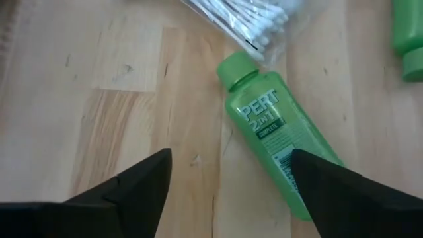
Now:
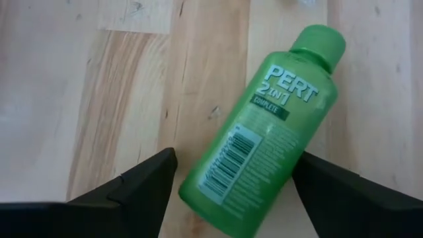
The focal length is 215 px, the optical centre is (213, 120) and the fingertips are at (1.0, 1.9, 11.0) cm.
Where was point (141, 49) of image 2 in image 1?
[131, 106]
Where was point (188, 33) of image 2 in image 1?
[171, 92]
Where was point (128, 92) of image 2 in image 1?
[119, 143]
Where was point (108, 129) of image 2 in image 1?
[101, 177]
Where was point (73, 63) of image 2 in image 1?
[70, 118]
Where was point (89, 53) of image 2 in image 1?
[84, 110]
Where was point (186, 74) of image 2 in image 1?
[170, 127]
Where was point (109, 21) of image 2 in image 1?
[102, 81]
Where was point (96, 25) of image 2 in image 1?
[90, 85]
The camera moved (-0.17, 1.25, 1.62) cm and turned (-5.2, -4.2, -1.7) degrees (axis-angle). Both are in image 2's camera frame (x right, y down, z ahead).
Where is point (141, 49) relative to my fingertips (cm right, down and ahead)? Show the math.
Same point in image 1: (131, 106)
Lens distortion: small
With the camera's turn undone = (131, 106) rotated by (5.2, 4.2, 1.7) degrees = (149, 85)
Shift in y = 85 - 49 = 36 px
Pixels from centre = 85 - 120 = -35 px
Depth = (focal length * move down - pixels from centre * move ahead) / shift = (215 * 1.25 - (-35) * 1.62) / 36 = (268.75 - (-56.7)) / 36 = 325.45 / 36 = 9.0 cm
Right of the camera = (x - centre x) * depth / focal length = (141 - 213) * 9.0 / 215 = -3.0 cm
Down from the camera = (y - centre y) * depth / focal length = (49 - 120) * 9.0 / 215 = -3.0 cm
From the fingertips = (right, down, depth) - fingertips = (-3.0, -3.0, 9.0) - (1.0, 1.9, 11.0) = (-4.0, -4.9, -2.0) cm
Would the fingertips close on that exact spot? no
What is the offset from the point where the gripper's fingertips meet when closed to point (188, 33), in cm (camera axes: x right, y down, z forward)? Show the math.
Same point in image 1: (171, 92)
Lens distortion: small
With the camera's turn undone = (171, 92) rotated by (5.2, 4.2, 1.7) degrees = (188, 71)
Shift in y = 71 - 33 = 38 px
Pixels from centre = 71 - 120 = -49 px
Depth = (focal length * move down - pixels from centre * move ahead) / shift = (215 * 1.25 - (-49) * 1.62) / 38 = (268.75 - (-79.38)) / 38 = 348.13 / 38 = 9.2 cm
Right of the camera = (x - centre x) * depth / focal length = (188 - 213) * 9.2 / 215 = -1.1 cm
Down from the camera = (y - centre y) * depth / focal length = (33 - 120) * 9.2 / 215 = -3.7 cm
From the fingertips = (right, down, depth) - fingertips = (-1.1, -3.7, 9.2) - (1.0, 1.9, 11.0) = (-2.1, -5.6, -1.8) cm
Would the fingertips close on that exact spot? no
